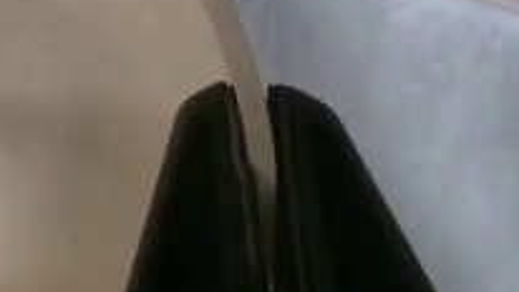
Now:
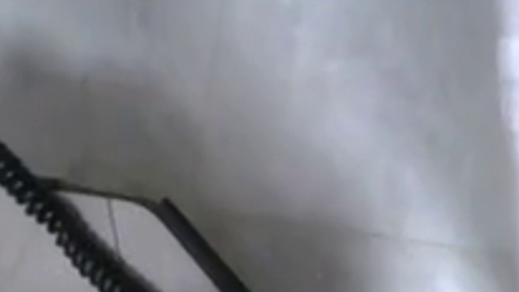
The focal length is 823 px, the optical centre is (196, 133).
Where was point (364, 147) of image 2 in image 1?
[493, 244]
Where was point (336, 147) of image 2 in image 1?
[463, 238]
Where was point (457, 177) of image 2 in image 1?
out of view
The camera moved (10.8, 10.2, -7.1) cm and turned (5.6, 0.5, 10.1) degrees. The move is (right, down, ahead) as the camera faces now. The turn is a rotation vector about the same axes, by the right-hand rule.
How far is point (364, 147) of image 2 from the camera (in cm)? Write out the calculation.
Match in image 1: (493, 244)
Lens distortion: small
With the camera's turn undone = (493, 244) rotated by (-5.6, -0.5, -10.1) degrees = (511, 272)
Parallax in x = 511 - 364 = 147 px
Pixels from centre = 511 - 196 = 315 px
Depth = (focal length × move right - pixels from centre × move ahead) / parallax = (823 × 10.8 - 315 × (-7.1)) / 147 = (8888.4 - (-2236.5)) / 147 = 11124.9 / 147 = 75.7 cm
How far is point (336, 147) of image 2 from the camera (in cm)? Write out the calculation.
Match in image 1: (463, 238)
Lens distortion: small
With the camera's turn undone = (463, 238) rotated by (-5.6, -0.5, -10.1) degrees = (480, 271)
Parallax in x = 480 - 336 = 144 px
Pixels from centre = 480 - 196 = 284 px
Depth = (focal length × move right - pixels from centre × move ahead) / parallax = (823 × 10.8 - 284 × (-7.1)) / 144 = (8888.4 - (-2016.4)) / 144 = 10904.8 / 144 = 75.7 cm
